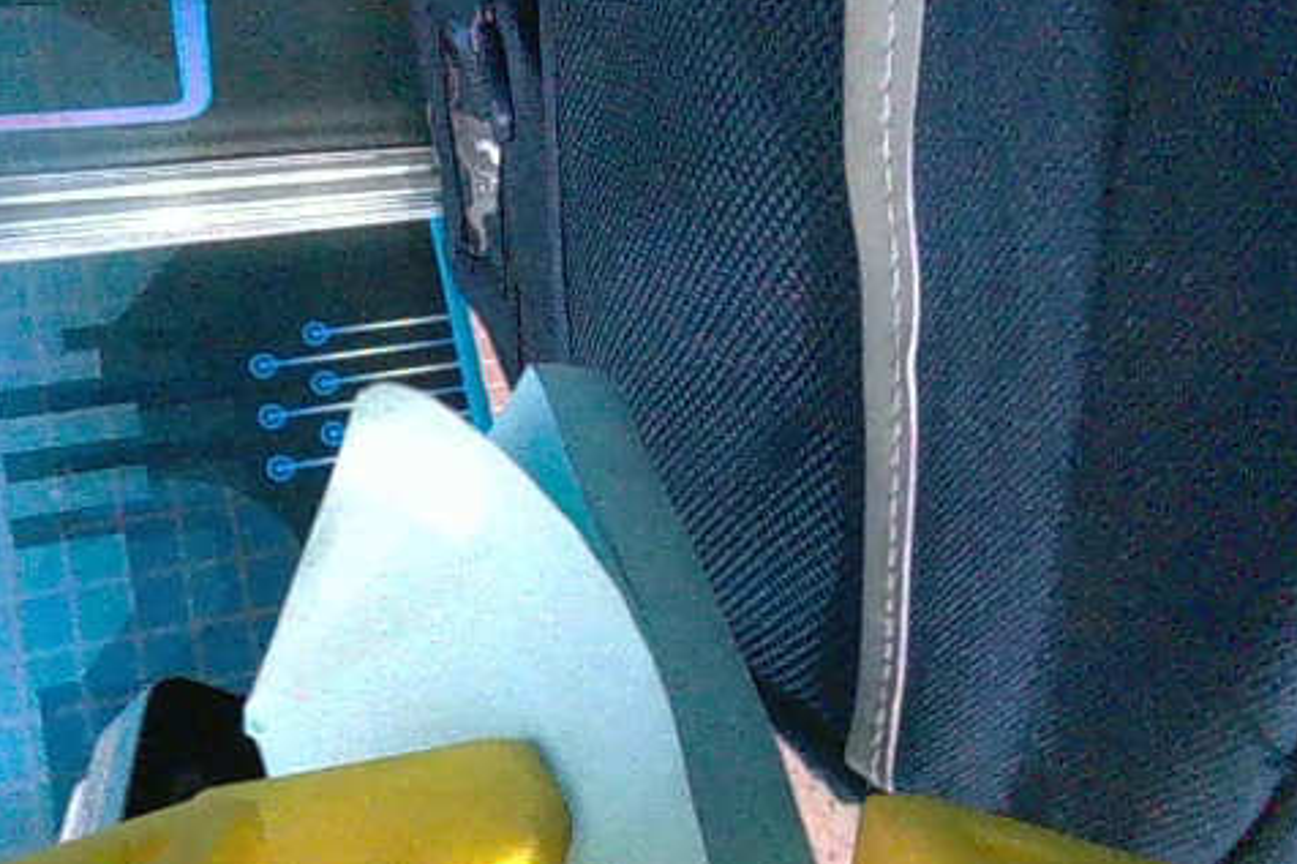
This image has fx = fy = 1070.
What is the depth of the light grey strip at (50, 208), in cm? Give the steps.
Real span ≈ 5.3 cm
Edge pixels: (48, 176), (55, 257)
Span in the image = √((55 - 48)² + (257 - 176)²) = 81 px
Distance = focal length · real span / span in the image = 1070 · 5.3 / 81 = 70.0 cm
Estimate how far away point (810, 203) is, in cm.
13.8
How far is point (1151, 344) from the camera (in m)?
0.095
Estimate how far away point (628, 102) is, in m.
0.174
